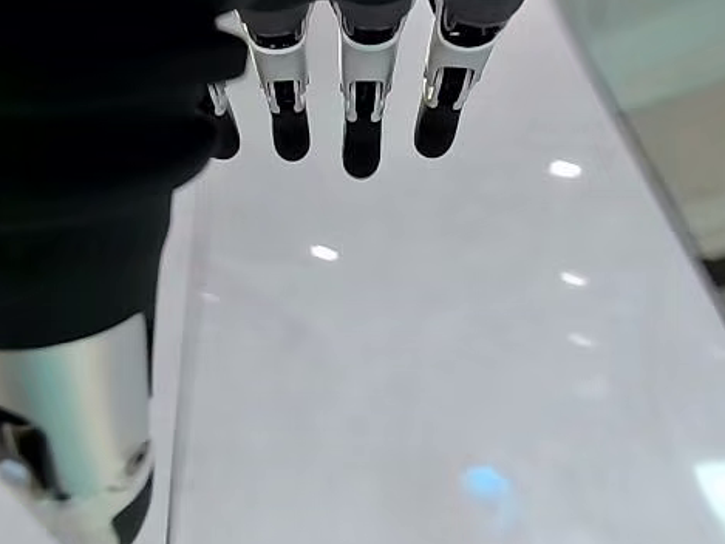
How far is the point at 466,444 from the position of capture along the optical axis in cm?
52.7

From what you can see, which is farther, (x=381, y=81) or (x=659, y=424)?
(x=659, y=424)

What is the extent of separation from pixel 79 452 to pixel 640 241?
2.070 ft

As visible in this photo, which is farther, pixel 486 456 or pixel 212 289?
pixel 212 289

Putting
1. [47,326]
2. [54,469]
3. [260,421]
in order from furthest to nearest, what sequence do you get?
[260,421]
[54,469]
[47,326]

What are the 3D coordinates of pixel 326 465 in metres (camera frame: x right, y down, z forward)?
(-0.042, 0.226, 0.560)

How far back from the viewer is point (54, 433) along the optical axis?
0.281 ft

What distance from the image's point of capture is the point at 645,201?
0.620 meters

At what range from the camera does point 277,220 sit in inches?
32.01

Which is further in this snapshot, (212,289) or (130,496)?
(212,289)

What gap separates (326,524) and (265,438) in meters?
0.133

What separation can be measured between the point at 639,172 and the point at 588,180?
57 mm

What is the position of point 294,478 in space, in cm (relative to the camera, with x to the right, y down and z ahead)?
(-8.1, 24.3, 56.3)

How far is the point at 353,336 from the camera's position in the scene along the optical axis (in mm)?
645

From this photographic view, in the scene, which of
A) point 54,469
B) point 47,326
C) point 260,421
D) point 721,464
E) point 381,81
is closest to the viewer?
point 47,326

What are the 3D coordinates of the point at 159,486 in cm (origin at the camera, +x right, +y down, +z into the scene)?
(-26.5, 28.0, 61.1)

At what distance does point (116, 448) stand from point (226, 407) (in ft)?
1.926

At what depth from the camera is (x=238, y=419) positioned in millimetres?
630

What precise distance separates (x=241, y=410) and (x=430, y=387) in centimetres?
25.4

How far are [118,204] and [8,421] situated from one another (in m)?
0.057

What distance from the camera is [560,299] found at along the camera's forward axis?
0.587 metres

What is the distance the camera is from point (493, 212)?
26.92 inches

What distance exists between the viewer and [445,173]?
2.449ft
